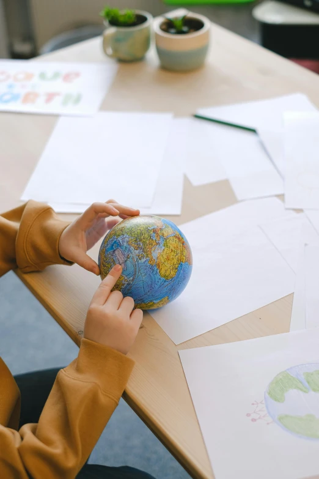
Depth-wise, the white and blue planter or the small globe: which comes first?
The small globe

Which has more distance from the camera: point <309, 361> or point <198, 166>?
Point <198, 166>

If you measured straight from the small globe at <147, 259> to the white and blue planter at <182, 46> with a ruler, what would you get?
669 mm

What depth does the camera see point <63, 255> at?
1020 mm

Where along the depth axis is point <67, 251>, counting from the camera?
1012 mm

